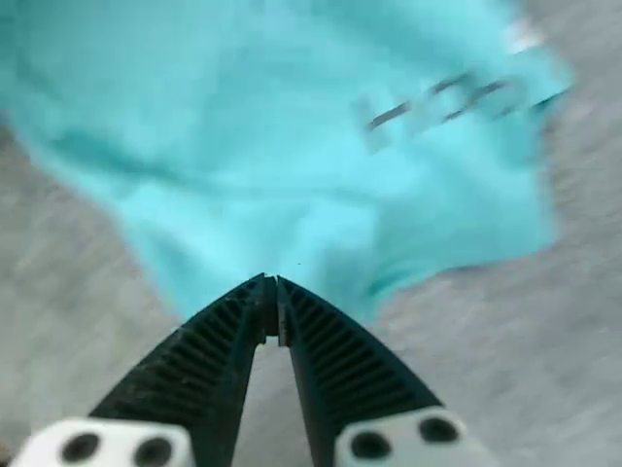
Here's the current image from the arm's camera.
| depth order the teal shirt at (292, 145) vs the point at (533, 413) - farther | The point at (533, 413) |
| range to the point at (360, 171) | 17.5 cm |
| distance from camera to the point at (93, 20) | 15.1 cm |
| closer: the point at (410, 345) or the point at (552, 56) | The point at (552, 56) |
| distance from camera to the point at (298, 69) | 15.9 cm |
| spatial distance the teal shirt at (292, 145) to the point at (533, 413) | 19.0 cm |
